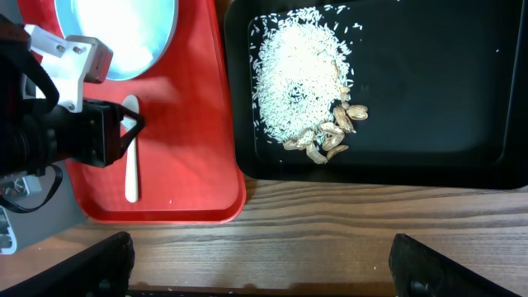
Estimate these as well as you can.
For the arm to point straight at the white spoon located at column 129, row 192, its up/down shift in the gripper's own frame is 15.5 centimeters down.
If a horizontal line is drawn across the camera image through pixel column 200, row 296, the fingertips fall above it.
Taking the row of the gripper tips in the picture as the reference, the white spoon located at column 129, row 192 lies above it.
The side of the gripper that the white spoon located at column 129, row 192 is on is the left.
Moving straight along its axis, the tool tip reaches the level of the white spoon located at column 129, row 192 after 26.2 centimeters.
